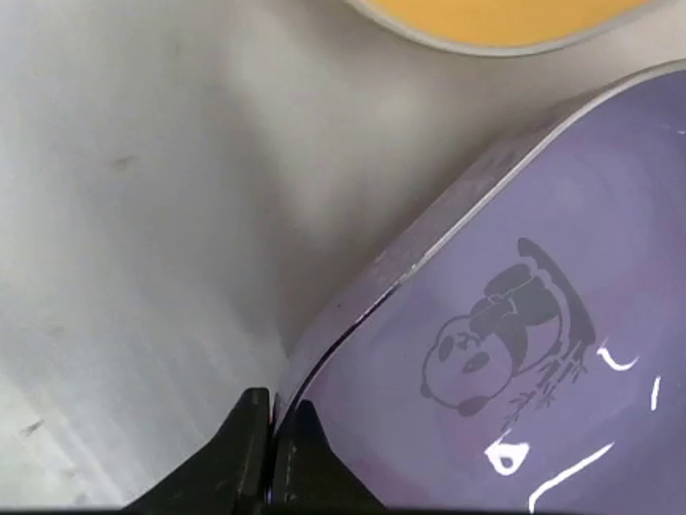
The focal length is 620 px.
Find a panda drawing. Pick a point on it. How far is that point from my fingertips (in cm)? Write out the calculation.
Where the fingertips would meet: at (278, 408), depth ~ 14.9 cm
Panda drawing: at (528, 325), depth ~ 17.5 cm
Forward = object depth - fingertip depth = 17.5 - 14.9 = 2.6 cm
Right of the fingertips ~ 6.9 cm
Down from the fingertips ~ -2.0 cm
Distance = sqrt(forward**2 + right**2 + down**2) = sqrt(2.6**2 + 6.9**2 + (-2.0)**2) = 7.6 cm
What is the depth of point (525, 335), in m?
0.176
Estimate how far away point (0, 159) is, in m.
0.128
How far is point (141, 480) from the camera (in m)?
0.172
